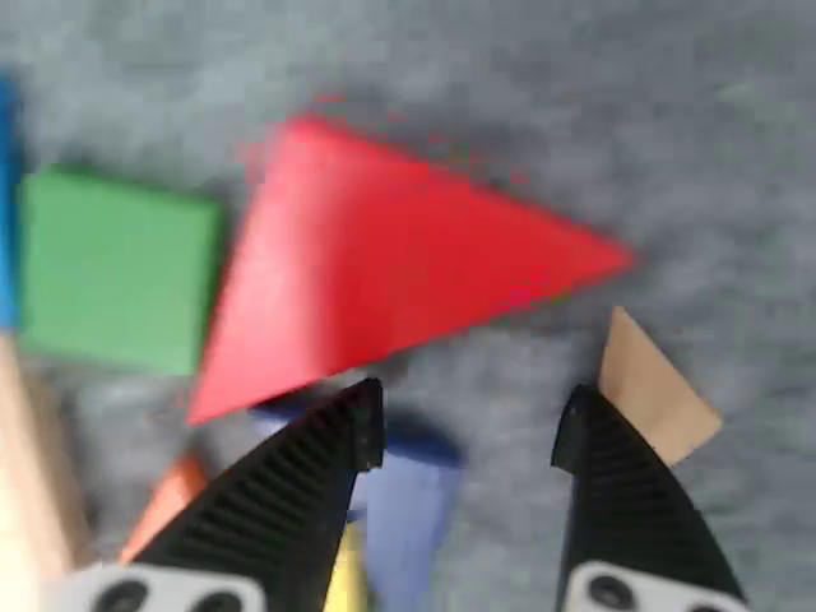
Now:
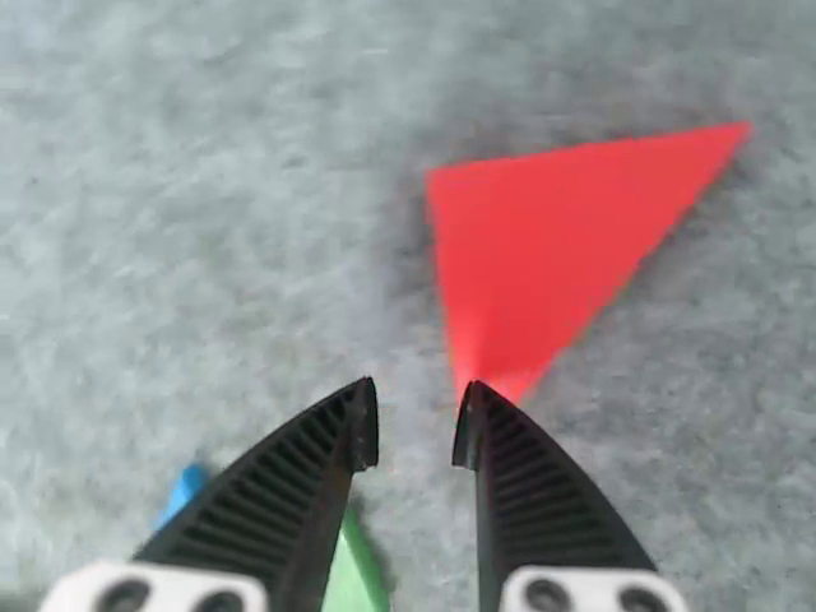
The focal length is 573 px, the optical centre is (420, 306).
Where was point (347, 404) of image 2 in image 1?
on the gripper
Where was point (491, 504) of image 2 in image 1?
on the gripper
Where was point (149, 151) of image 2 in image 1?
out of view
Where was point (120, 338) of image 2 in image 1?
out of view
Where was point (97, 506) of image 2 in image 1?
out of view
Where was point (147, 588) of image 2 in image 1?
on the gripper
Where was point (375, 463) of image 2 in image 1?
on the gripper
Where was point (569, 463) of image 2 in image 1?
on the gripper
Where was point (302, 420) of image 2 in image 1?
on the gripper
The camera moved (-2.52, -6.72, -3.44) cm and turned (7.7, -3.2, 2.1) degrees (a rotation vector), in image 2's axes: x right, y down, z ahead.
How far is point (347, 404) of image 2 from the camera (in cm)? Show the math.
Match in image 1: it moves with the camera, so can't triangulate
Estimated depth ~ 11.4 cm
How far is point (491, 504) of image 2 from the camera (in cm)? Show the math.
Match in image 1: it moves with the camera, so can't triangulate
Estimated depth ~ 9.2 cm
